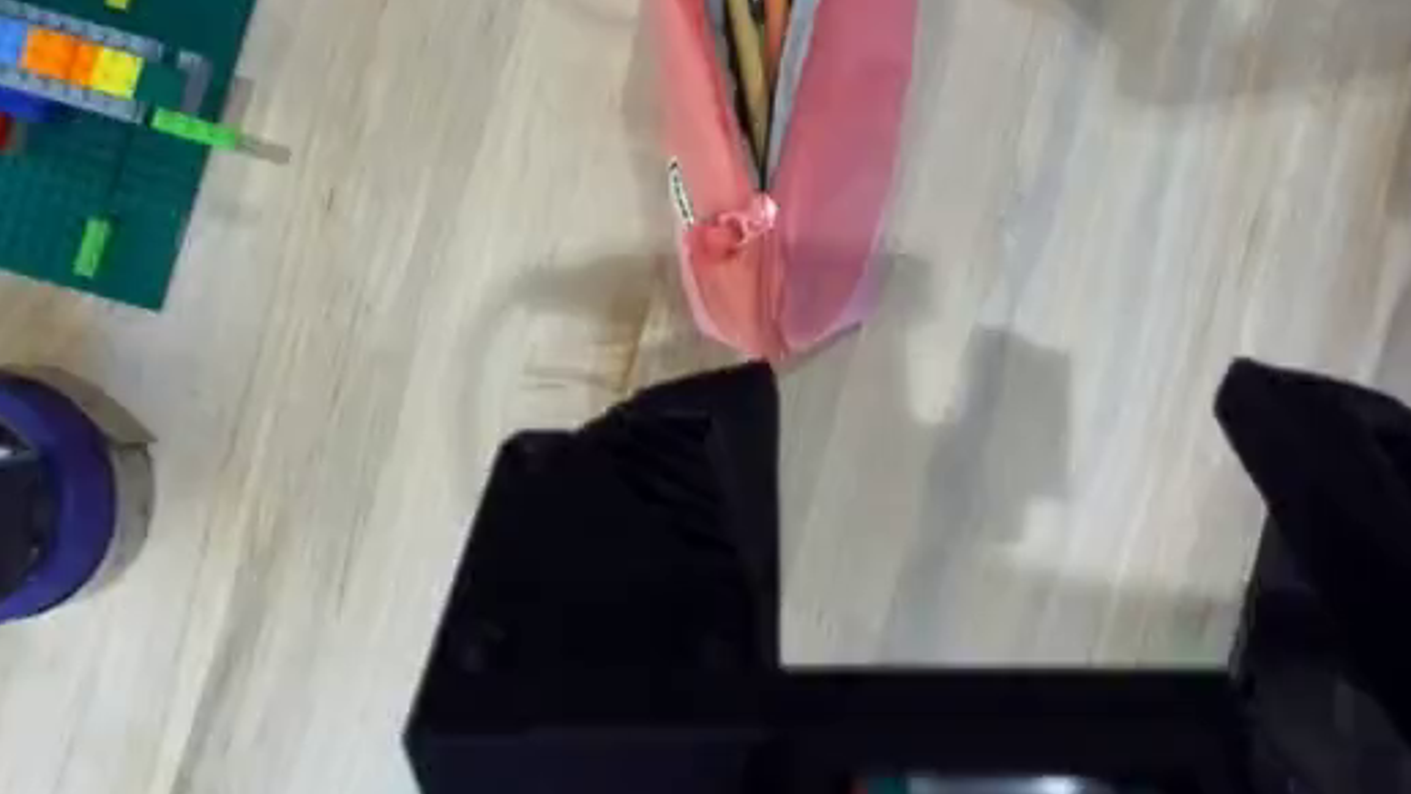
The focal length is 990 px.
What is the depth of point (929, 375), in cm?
43.8
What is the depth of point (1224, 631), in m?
0.438
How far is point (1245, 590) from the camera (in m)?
0.439
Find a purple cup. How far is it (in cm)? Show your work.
Pixel: (4, 503)
Endpoints: (25, 377), (25, 618)
Size in the image = 618 - 377 = 241 px
Real size ≈ 9.2 cm
Distance = focal length × real size / size in the image = 990 × 9.2 / 241 = 37.8 cm
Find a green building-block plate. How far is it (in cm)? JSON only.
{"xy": [176, 4], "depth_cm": 42.9}
